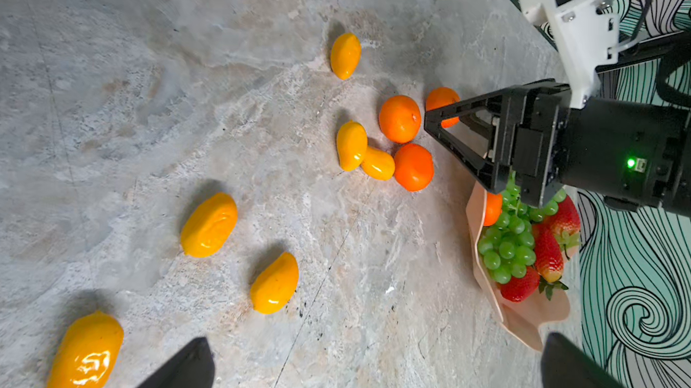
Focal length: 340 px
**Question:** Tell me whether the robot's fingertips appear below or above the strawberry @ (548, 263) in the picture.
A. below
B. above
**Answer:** A

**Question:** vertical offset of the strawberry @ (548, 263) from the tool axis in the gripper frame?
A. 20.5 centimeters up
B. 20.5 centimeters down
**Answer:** B

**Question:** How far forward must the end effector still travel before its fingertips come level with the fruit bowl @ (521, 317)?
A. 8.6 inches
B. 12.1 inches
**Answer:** A

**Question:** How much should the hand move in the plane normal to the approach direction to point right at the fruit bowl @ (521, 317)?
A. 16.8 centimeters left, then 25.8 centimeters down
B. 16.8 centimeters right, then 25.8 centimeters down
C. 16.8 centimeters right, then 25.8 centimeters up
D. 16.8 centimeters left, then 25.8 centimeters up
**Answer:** B

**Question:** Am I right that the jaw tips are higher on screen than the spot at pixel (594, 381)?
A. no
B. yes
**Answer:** B

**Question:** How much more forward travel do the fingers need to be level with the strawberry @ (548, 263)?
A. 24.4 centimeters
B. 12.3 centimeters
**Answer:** A

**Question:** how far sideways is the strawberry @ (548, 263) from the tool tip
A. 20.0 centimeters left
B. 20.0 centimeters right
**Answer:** B

